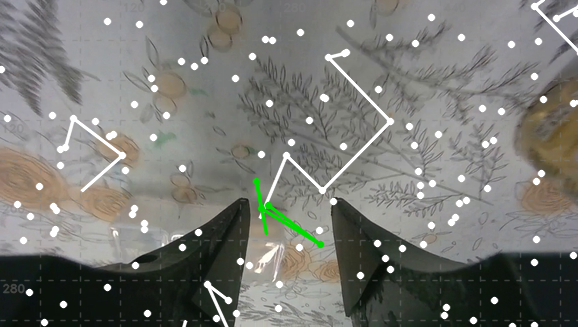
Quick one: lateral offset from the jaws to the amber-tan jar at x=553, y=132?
right by 111 mm
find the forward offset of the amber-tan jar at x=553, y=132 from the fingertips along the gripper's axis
7 mm
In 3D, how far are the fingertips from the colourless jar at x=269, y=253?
46 mm
